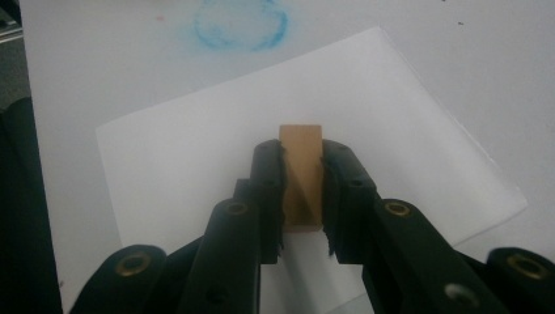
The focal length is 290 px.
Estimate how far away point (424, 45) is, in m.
0.145
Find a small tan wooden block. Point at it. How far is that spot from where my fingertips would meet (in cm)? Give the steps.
Where the fingertips would meet: at (299, 173), depth: about 11.2 cm
Small tan wooden block: at (299, 136), depth: about 9.9 cm
Forward = object depth - fingertip depth = 9.9 - 11.2 = -1.3 cm
Right of the fingertips: about -0.1 cm
Down from the fingertips: about -1.3 cm
Distance = sqrt(forward^2 + right^2 + down^2) = sqrt((-1.3)^2 + (-0.1)^2 + (-1.3)^2) = 1.8 cm
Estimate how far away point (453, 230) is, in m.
0.111
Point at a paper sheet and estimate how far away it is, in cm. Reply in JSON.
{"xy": [176, 147], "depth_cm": 12.2}
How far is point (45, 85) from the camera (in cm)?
13.3
